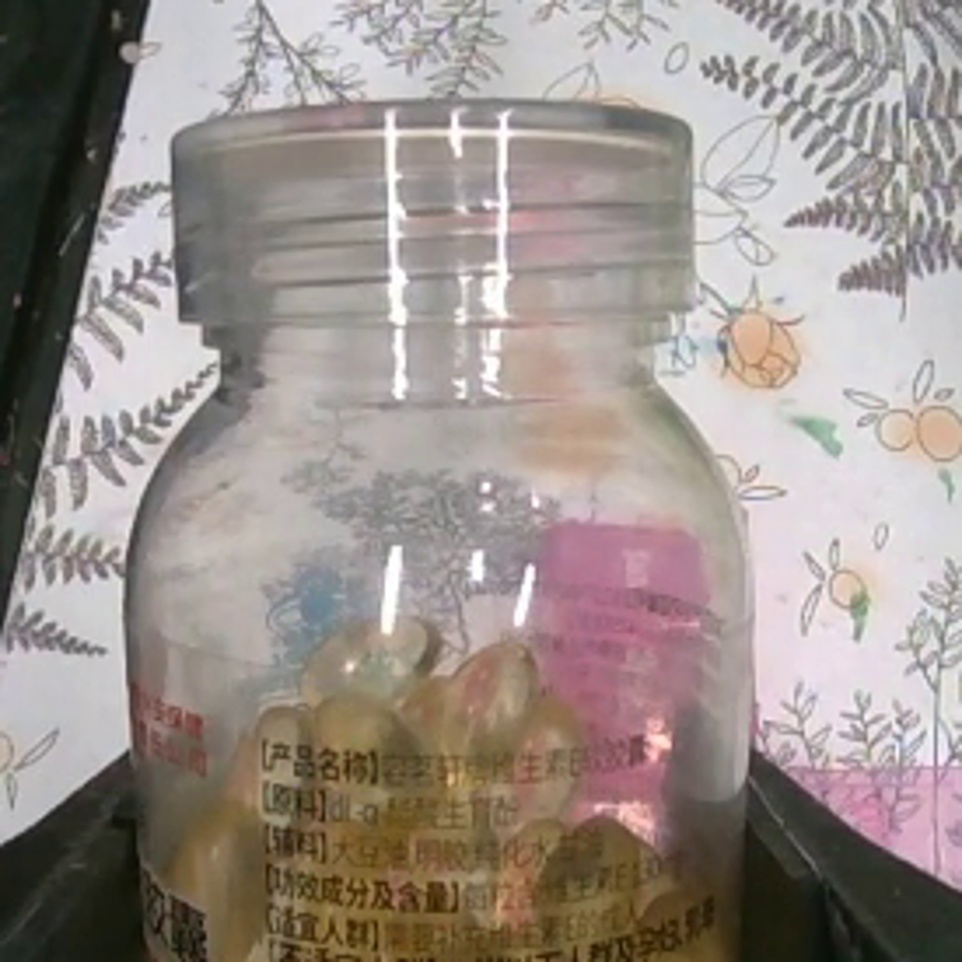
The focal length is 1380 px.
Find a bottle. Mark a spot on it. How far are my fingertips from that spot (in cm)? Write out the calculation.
Where the fingertips would meet: pixel (450, 759), depth: about 14.9 cm
Bottle: pixel (435, 778), depth: about 9.5 cm
Ahead = object depth - fingertip depth = 9.5 - 14.9 = -5.4 cm
Right of the fingertips: about -0.1 cm
Down from the fingertips: about -0.6 cm
Distance = sqrt(ahead^2 + right^2 + down^2) = sqrt((-5.4)^2 + (-0.1)^2 + (-0.6)^2) = 5.4 cm
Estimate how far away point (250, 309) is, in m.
0.10
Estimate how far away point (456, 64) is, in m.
0.33
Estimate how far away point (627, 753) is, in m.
0.10
